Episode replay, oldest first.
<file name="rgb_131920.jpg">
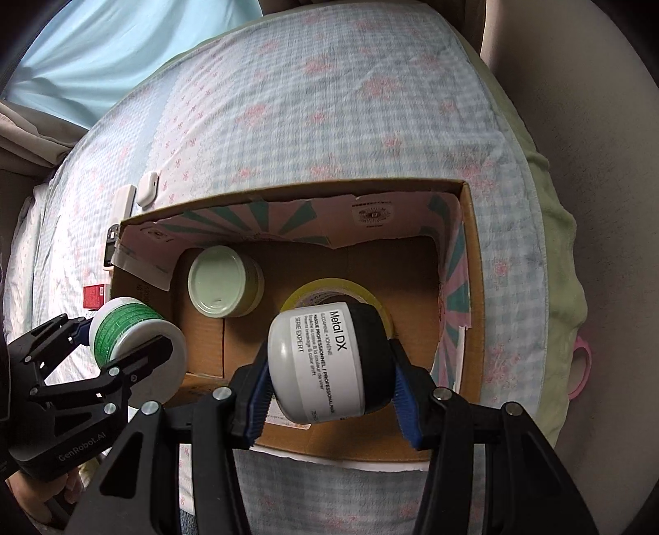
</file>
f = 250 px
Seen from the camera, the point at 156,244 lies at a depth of 239 mm.
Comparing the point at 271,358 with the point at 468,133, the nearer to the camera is the point at 271,358.
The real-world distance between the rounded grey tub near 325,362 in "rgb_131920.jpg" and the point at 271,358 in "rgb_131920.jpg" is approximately 22 mm.
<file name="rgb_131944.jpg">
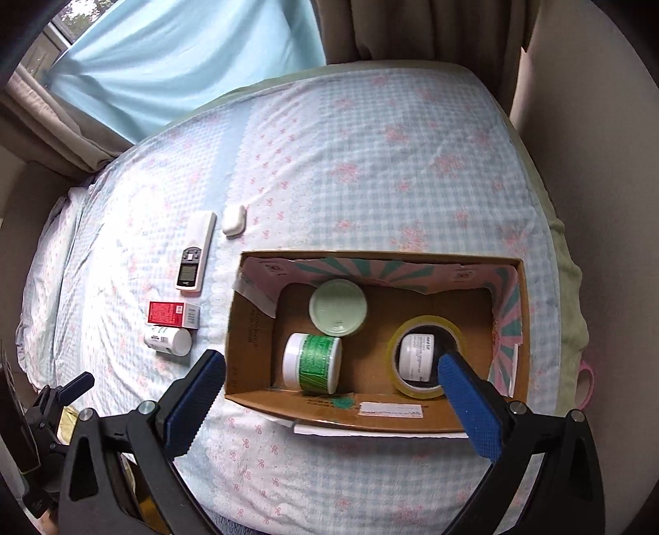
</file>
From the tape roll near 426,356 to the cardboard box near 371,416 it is 86 mm.
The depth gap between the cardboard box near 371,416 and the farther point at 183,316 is 141 mm.
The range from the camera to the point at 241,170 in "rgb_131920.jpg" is 276 mm.
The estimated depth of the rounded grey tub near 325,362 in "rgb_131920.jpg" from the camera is 88 mm.
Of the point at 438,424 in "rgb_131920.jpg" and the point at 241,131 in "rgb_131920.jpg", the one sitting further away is the point at 241,131 in "rgb_131920.jpg".
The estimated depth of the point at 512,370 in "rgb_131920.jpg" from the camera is 190 mm.
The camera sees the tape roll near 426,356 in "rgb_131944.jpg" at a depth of 249 mm.
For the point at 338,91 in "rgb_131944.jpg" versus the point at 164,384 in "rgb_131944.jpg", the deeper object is the point at 338,91 in "rgb_131944.jpg".
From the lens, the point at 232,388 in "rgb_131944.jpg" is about 256 mm away.
